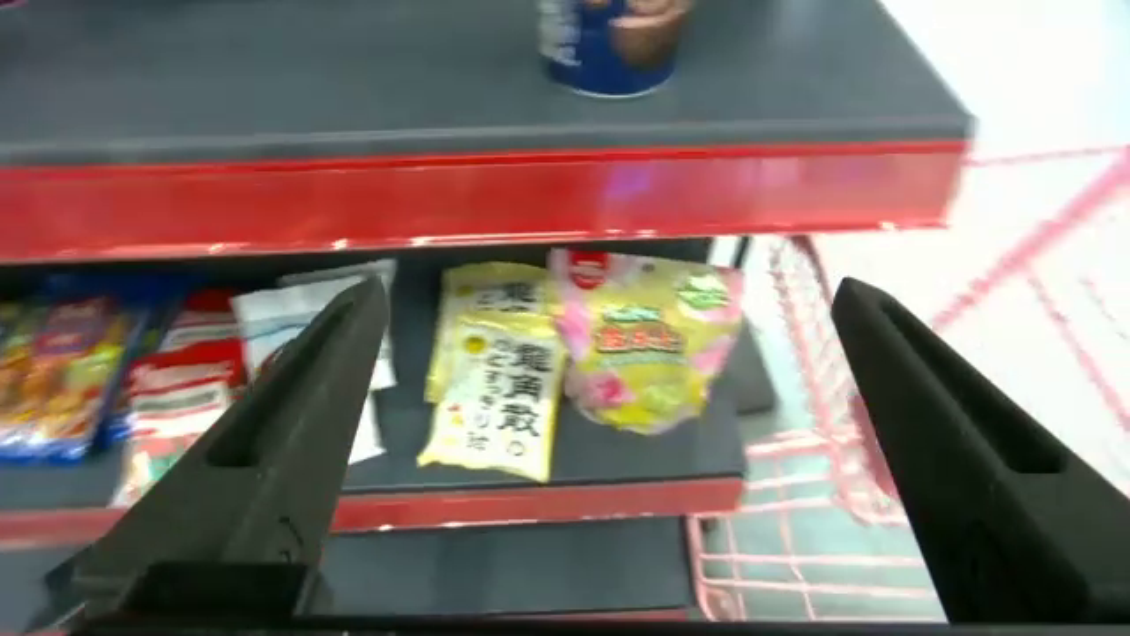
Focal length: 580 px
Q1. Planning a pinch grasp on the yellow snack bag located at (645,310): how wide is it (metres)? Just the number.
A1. 0.15

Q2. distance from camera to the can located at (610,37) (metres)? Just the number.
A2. 0.24

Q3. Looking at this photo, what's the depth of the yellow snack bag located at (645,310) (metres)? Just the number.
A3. 0.51

